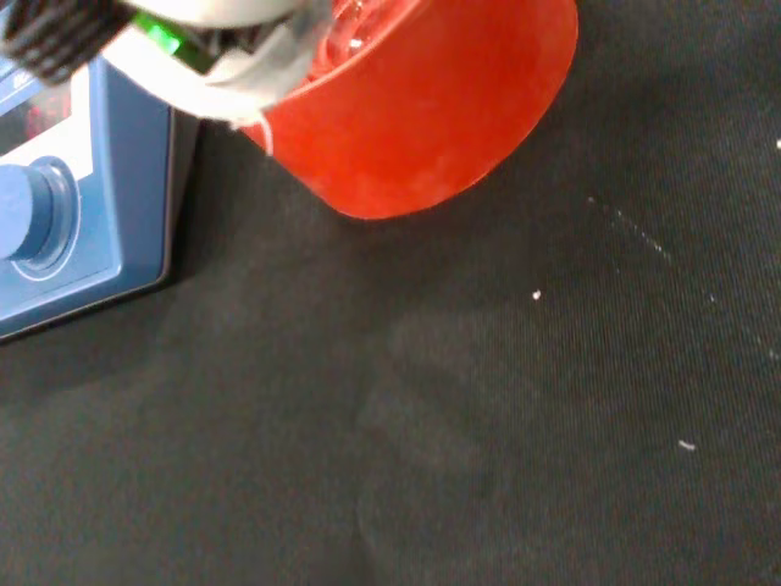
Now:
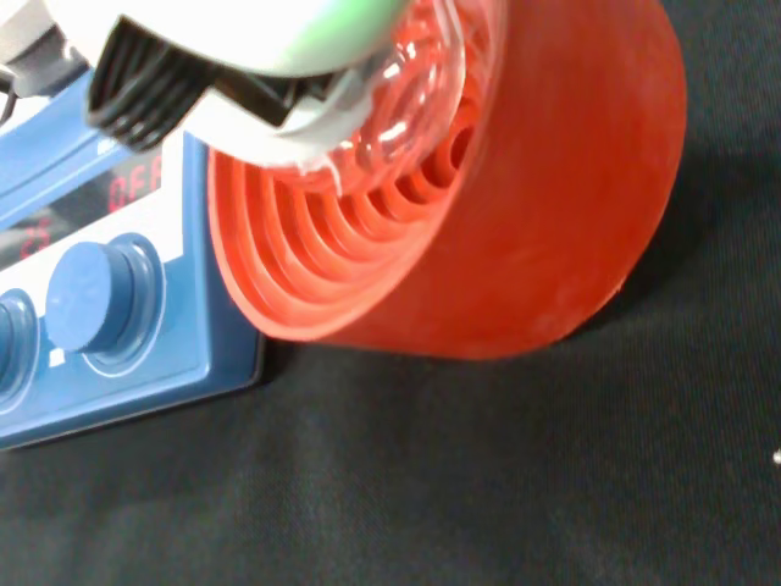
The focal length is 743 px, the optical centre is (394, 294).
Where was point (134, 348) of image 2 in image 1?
[57, 254]
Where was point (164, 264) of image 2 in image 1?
[77, 181]
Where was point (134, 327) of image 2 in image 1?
[56, 236]
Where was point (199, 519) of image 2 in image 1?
[122, 393]
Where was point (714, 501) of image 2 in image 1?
[488, 331]
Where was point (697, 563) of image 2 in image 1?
[473, 373]
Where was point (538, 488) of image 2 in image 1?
[376, 337]
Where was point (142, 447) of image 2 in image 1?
[72, 343]
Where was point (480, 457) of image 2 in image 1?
[337, 320]
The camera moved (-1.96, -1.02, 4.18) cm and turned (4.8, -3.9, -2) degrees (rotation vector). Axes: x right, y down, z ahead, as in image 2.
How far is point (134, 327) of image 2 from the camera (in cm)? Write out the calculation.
In image 1: (56, 236)
Lens distortion: small
With the camera's turn undone = (56, 236) rotated by (-4.8, 3.9, 2) degrees = (117, 289)
Disparity in y = 289 − 327 = -38 px
Pixels from centre = 289 − 294 = -5 px
Depth = (focal length × move down − pixels from centre × move ahead) ÷ disparity = (743 × (-1.02) − (-5) × 4.18) ÷ (-38) = (-757.86 − (-20.9)) ÷ (-38) = -736.96 ÷ (-38) = 19.4 cm
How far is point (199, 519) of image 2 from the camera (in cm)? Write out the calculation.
In image 1: (122, 393)
Lens distortion: small
With the camera's turn undone = (122, 393) rotated by (-4.8, 3.9, 2) degrees = (170, 446)
Disparity in y = 446 − 519 = -73 px
Pixels from centre = 446 − 294 = 152 px
Depth = (focal length × move down − pixels from centre × move ahead) ÷ disparity = (743 × (-1.02) − 152 × 4.18) ÷ (-73) = (-757.86 − 635.36) ÷ (-73) = -1393.22 ÷ (-73) = 19.1 cm
